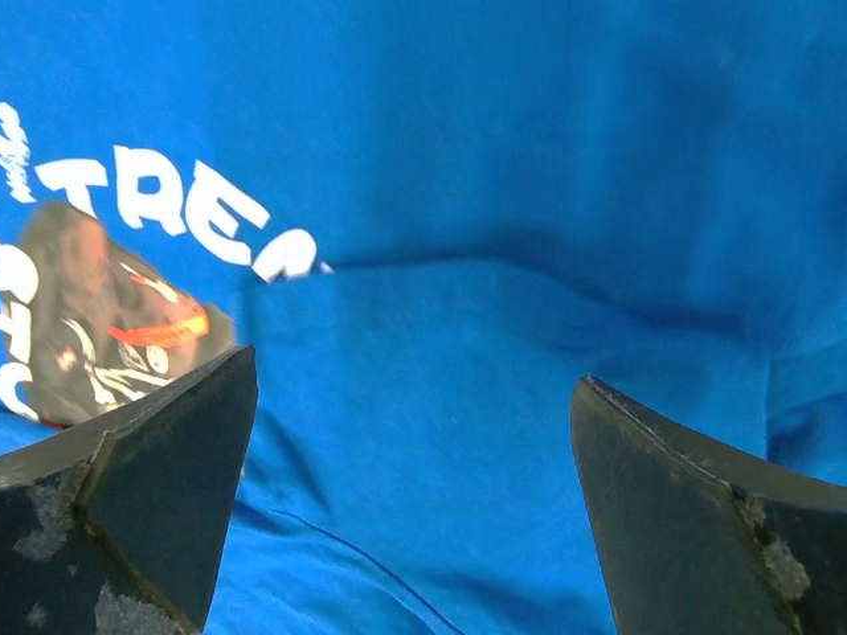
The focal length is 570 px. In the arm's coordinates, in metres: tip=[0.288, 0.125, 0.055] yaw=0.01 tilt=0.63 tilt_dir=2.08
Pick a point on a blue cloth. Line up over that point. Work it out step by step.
Blue cloth: at (634, 192)
Spot straight below the gripper: (452, 329)
Error right in the picture ≈ 0.051 m
Error up in the picture ≈ 0.046 m
Picture right, in the arm's axes = (cos(yaw), sin(yaw)) = (cos(0.01), sin(0.01)) = (1.000, 0.010)
Picture up, in the arm's axes = (-sin(yaw), cos(yaw)) = (-0.010, 1.000)
Move = error right × picture right + error up × picture up = 0.051 × (1.000, 0.010) + 0.046 × (-0.010, 1.000) = (0.051, 0.047) m
Goal = tip + move = (0.288, 0.125) + (0.051, 0.047) = (0.339, 0.172) m
Length of the move = √(0.051² + 0.047²) = 0.069 m
Already lined up (within 0.02 m)? 0.069 ≥ 0.02, so no
